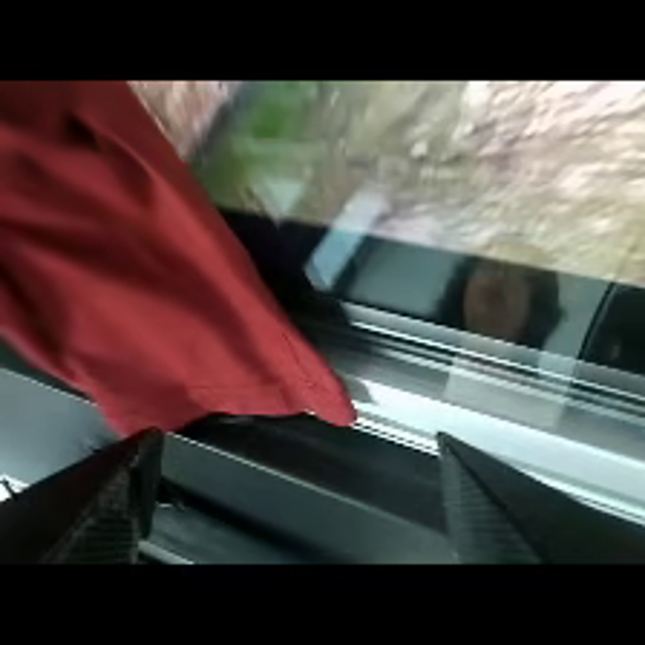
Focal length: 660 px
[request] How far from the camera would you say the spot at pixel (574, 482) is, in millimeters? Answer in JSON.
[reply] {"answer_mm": 277}
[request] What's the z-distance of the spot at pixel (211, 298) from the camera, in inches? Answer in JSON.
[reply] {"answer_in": 12.1}
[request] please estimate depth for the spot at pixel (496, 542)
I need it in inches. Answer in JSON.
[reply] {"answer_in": 5.1}
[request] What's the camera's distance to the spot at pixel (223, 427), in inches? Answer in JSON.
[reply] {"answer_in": 14.4}
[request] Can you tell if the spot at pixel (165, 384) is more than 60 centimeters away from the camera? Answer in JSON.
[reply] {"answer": false}
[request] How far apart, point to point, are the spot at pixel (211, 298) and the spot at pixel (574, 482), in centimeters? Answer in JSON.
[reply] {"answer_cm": 17.7}
